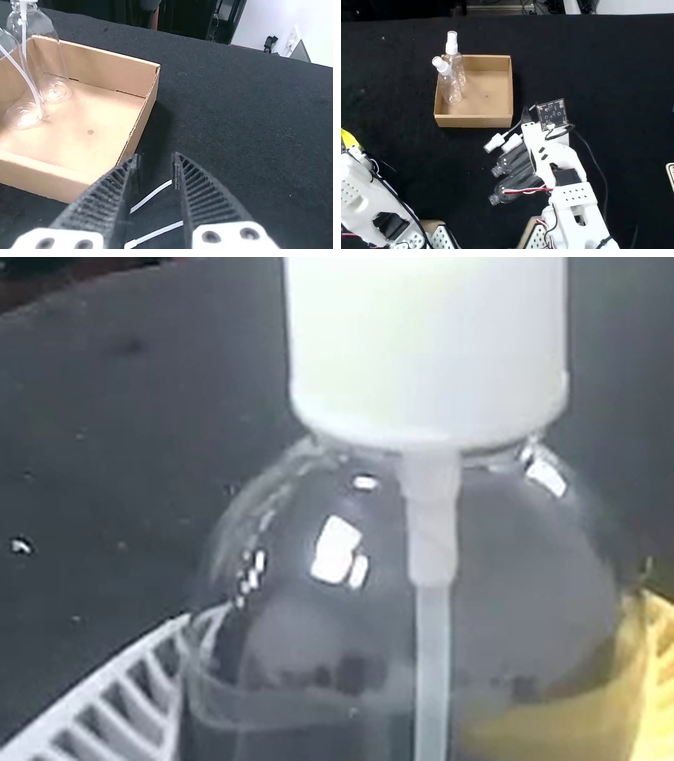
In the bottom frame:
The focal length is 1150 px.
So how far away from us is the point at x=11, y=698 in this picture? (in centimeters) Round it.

24cm

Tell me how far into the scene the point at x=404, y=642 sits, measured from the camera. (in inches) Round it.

4in

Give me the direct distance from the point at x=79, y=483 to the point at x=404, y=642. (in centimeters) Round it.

23cm

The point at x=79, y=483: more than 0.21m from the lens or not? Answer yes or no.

yes

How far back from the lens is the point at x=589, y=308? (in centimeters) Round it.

39cm

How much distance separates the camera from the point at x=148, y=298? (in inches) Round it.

17in

